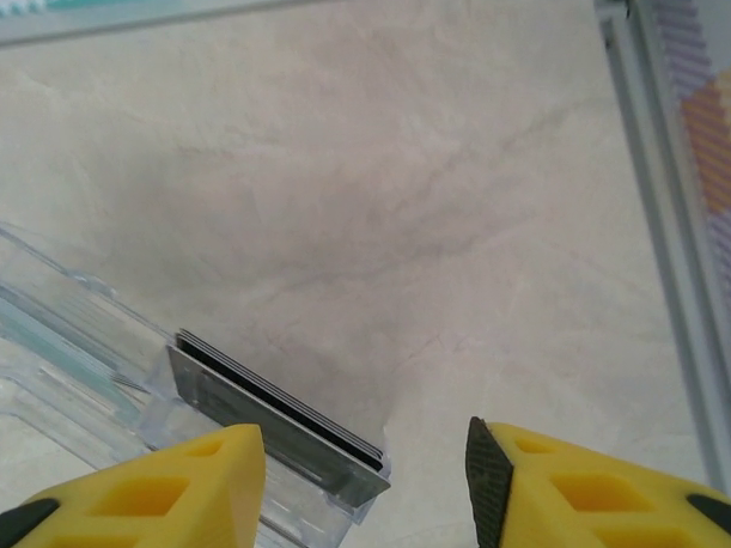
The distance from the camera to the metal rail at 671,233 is 29.1 cm.
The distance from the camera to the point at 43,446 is 27.2 cm.
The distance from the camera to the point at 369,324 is 28.1 cm.
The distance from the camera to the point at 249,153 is 29.8 cm.
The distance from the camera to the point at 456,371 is 27.6 cm.
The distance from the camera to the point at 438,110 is 30.0 cm.
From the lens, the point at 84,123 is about 30.2 cm away.
